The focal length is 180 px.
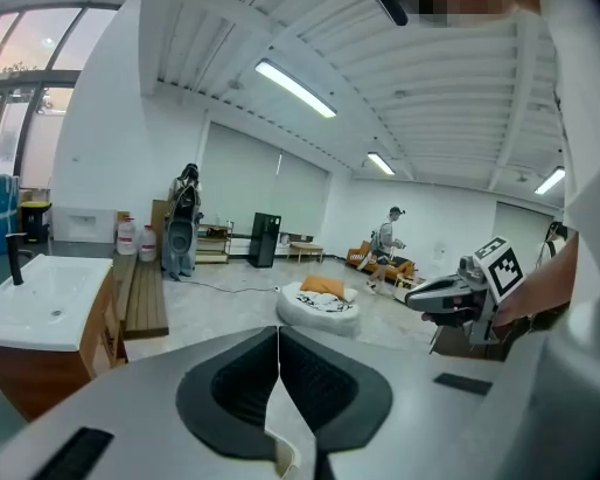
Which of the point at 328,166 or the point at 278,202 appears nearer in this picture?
the point at 278,202

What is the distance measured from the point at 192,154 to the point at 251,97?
1393 millimetres

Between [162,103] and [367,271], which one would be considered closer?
[162,103]

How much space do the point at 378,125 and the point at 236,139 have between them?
2580 mm

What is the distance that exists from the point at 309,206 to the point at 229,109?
10.009ft

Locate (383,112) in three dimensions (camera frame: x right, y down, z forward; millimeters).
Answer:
(1284, -1873, 2211)

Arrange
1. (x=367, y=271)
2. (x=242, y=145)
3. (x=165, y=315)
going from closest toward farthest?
(x=165, y=315) → (x=242, y=145) → (x=367, y=271)

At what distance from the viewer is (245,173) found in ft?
11.035

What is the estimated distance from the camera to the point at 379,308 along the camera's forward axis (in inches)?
102.30

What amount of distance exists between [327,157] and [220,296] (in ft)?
14.515

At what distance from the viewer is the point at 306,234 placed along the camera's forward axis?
4.987 m

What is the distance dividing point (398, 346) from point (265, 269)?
97.21 inches

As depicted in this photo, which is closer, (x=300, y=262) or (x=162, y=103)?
(x=162, y=103)

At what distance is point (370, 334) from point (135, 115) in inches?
176.08

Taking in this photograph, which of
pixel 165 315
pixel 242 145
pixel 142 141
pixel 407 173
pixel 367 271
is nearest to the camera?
pixel 165 315

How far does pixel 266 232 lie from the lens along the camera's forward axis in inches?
126.34

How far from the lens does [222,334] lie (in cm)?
133.6

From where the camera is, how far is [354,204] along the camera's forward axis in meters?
5.466

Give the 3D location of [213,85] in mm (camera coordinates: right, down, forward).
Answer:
(-1285, -2455, 2032)

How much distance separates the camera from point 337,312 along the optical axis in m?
1.736

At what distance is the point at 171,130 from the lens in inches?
83.46

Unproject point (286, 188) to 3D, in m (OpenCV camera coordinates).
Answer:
(-0.311, -1.247, 4.158)

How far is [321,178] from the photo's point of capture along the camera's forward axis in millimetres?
4899
